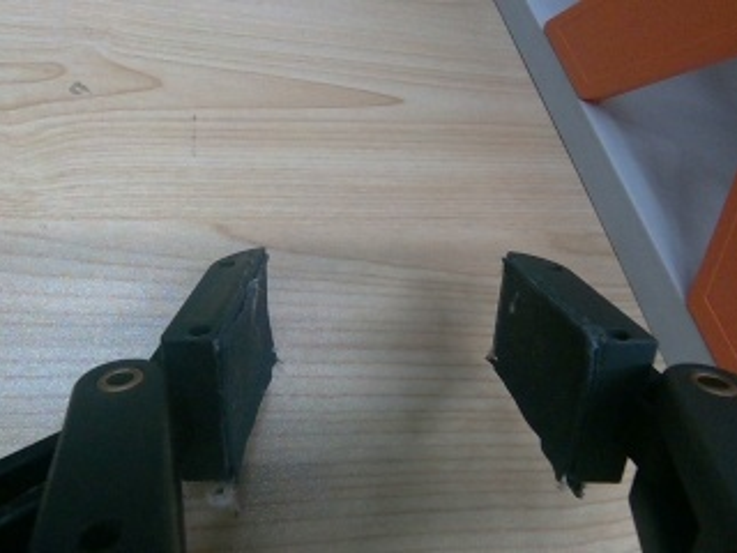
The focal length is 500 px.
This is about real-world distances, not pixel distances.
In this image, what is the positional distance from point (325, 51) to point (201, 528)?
0.469ft

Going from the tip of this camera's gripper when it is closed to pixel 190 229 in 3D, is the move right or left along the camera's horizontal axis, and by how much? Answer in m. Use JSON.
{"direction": "left", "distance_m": 0.046}

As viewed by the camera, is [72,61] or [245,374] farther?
[72,61]

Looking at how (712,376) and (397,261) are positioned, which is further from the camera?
(397,261)

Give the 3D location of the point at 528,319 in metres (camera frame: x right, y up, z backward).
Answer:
(0.028, -0.007, -0.089)

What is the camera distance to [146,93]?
13.7cm

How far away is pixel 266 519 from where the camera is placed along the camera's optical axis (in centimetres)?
9.2

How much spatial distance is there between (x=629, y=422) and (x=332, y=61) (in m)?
0.136

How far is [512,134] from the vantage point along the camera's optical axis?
16.4cm

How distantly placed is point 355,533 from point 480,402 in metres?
0.040

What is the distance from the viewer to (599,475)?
0.078 meters

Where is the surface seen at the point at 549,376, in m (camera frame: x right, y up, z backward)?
(0.029, -0.016, -0.082)

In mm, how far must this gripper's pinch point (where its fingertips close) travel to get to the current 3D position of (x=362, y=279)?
12

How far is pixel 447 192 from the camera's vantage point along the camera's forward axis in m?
0.145

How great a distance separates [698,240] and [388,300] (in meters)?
0.090

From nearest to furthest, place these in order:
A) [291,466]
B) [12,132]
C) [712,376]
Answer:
[712,376] → [291,466] → [12,132]

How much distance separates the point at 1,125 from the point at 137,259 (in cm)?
5.4

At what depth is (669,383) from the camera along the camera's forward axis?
7.0cm

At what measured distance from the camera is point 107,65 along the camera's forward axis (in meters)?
0.139

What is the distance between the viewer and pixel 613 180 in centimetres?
14.9

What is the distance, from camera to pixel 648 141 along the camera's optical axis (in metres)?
0.160

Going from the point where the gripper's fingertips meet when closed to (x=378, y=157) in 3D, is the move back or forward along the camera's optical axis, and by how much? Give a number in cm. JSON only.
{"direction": "forward", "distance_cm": 3.1}

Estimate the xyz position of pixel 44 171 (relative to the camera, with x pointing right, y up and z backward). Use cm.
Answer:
(-7.9, 2.6, -11.7)

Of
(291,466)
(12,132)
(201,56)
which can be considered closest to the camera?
(291,466)

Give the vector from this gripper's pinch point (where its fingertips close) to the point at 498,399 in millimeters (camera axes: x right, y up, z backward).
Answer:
(27, -20, -2)

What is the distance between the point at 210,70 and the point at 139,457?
0.127 metres

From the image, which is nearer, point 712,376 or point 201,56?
point 712,376
